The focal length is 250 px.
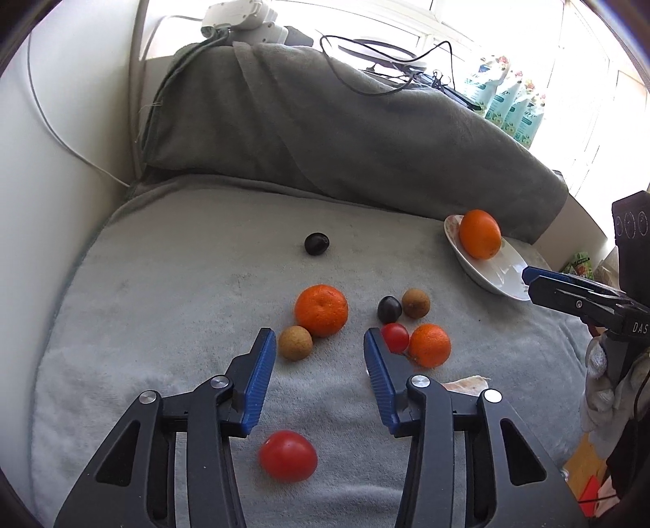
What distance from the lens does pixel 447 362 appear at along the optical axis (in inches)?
7.69

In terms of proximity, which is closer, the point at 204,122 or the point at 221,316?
the point at 221,316

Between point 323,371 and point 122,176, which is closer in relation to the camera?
point 323,371

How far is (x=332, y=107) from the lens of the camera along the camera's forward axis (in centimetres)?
24.0

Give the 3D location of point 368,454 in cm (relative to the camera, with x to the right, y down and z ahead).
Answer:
(3.2, 12.2, 13.0)

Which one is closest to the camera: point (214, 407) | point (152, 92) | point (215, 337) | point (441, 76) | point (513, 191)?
point (214, 407)

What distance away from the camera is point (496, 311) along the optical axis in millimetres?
260

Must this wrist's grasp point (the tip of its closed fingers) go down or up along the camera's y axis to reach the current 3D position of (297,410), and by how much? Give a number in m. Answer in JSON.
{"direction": "down", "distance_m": 0.057}

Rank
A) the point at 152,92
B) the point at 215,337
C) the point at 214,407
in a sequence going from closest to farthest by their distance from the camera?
the point at 214,407 → the point at 215,337 → the point at 152,92

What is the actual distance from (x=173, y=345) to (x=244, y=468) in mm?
99

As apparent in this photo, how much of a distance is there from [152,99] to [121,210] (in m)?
0.15

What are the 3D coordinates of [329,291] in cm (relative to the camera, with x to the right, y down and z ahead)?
(0.7, 1.6, 18.7)

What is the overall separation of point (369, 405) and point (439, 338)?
76mm

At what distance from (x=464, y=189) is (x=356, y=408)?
37.1 centimetres

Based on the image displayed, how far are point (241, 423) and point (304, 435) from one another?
9.3cm

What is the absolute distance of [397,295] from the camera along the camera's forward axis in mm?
241

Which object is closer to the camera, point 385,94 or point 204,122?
point 385,94

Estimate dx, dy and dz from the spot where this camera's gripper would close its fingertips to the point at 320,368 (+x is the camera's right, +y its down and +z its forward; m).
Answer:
(0.000, 0.037, 0.042)

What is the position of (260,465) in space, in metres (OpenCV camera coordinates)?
(-0.036, 0.117, 0.112)

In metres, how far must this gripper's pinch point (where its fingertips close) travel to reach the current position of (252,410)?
0.06

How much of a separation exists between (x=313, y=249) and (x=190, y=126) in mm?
219

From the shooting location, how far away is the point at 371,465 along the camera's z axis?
124 mm

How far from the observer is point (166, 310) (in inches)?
6.74

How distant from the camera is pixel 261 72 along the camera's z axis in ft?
0.70

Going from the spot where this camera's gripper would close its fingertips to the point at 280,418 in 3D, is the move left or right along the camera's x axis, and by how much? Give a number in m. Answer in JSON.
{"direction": "left", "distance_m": 0.025}

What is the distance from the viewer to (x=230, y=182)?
30.9 cm

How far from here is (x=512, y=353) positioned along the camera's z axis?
0.698 feet
